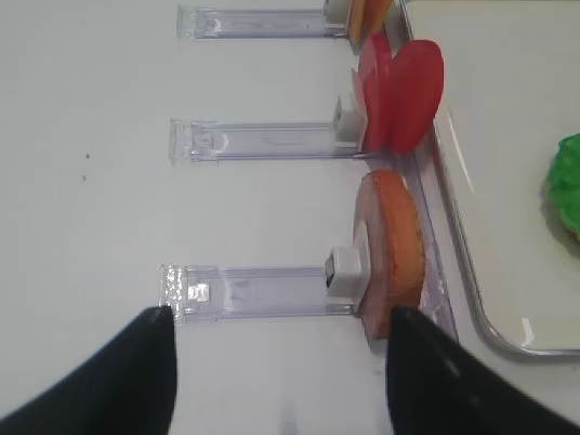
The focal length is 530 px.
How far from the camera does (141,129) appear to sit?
16.17 inches

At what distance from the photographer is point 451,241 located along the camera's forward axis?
37.2cm

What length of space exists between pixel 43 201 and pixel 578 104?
0.42 m

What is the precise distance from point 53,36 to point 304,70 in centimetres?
22.2

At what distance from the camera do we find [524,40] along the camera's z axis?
47.9 centimetres

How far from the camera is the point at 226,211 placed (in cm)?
37.8

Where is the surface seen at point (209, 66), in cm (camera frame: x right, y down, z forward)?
(-6.9, -12.9, 45.0)

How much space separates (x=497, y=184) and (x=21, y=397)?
1.139 ft

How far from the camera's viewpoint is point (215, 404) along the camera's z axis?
1.019 feet

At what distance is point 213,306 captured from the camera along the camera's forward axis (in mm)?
340

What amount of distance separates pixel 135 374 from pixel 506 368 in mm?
295

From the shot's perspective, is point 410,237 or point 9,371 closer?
point 410,237

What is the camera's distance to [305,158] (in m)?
0.41

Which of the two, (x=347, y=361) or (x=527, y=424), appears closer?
(x=527, y=424)

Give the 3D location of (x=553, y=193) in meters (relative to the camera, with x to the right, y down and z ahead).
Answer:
(0.181, -0.017, 0.371)

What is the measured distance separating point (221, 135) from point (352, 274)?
0.17m

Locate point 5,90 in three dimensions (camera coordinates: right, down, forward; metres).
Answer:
(-0.229, -0.103, 0.424)

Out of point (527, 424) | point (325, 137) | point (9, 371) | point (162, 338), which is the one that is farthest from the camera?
point (325, 137)

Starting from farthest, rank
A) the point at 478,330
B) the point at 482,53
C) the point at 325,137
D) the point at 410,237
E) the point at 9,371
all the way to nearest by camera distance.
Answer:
the point at 482,53 → the point at 325,137 → the point at 478,330 → the point at 9,371 → the point at 410,237

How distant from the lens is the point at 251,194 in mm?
386

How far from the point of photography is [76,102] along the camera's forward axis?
422 mm

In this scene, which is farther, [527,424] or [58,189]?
[58,189]

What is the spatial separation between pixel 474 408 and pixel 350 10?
430mm
